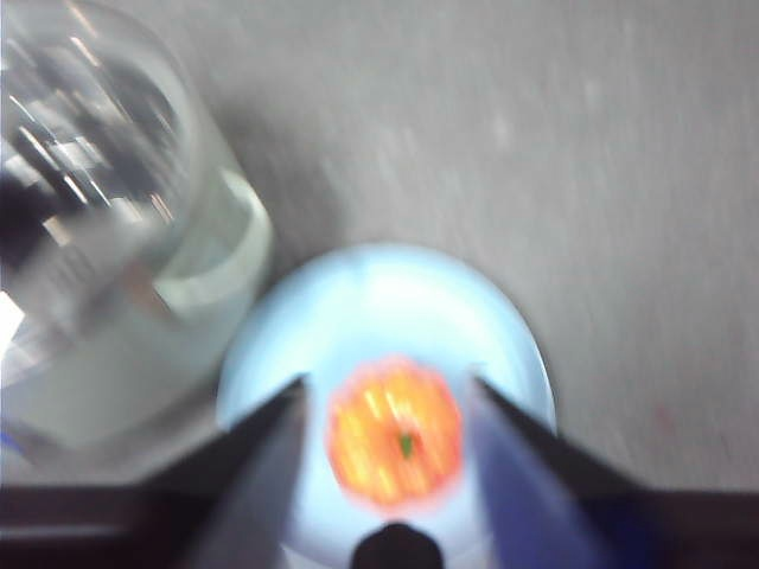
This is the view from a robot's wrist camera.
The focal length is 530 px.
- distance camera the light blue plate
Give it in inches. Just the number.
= 14.7
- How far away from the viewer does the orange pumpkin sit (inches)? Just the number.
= 11.0
